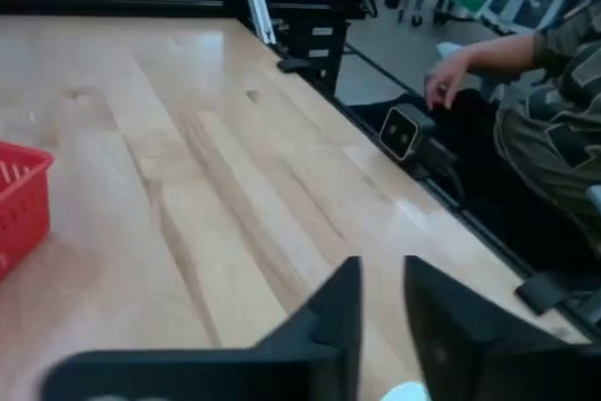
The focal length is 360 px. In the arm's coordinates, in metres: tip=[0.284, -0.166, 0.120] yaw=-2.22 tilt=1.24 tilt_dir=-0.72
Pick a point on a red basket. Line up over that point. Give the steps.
Red basket: at (18, 202)
Going straight down, the gripper lands: below the picture
Gap right in the picture ≈ -0.181 m
Gap up in the picture ≈ 0.081 m
Picture right, in the arm's axes = (cos(yaw), sin(yaw)) = (cos(-2.22), sin(-2.22)) = (-0.605, -0.797)
Picture up, in the arm's axes = (-sin(yaw), cos(yaw)) = (0.797, -0.605)
Move = gap right · picture right + gap up · picture up = -0.181 · (-0.605, -0.797) + 0.081 · (0.797, -0.605) = (0.174, 0.095) m
Target = tip + move = (0.284, -0.166) + (0.174, 0.095) = (0.458, -0.071) m
Distance to move = √(0.174² + 0.095²) = 0.198 m
Lined up before the move (within 0.02 m)? 0.198 ≥ 0.02, so no
